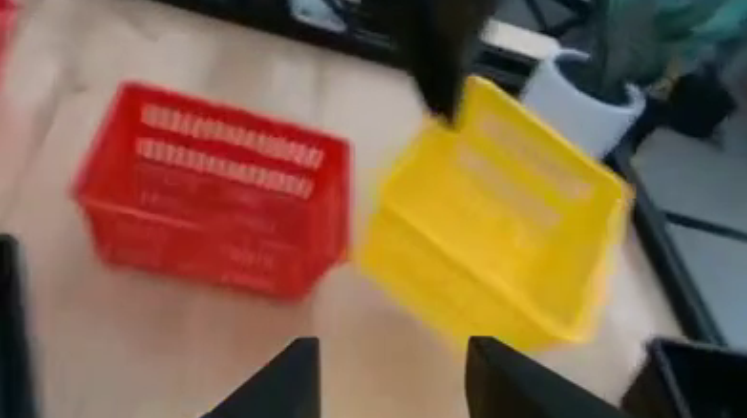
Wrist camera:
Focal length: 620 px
Q1. If the camera pans right, will the black basket at (719, 396) drift toward the middle of the frame?
A1. yes

Q2. To keep the part of the yellow basket at (493, 233) in view, which half of the photo should you cover, the left or right?
A2. left

Q3. Of the two upright gridlines in a rule-of-thirds overlay, which one, left or right, is more distant from the yellow basket at (493, 233)?
A3. left

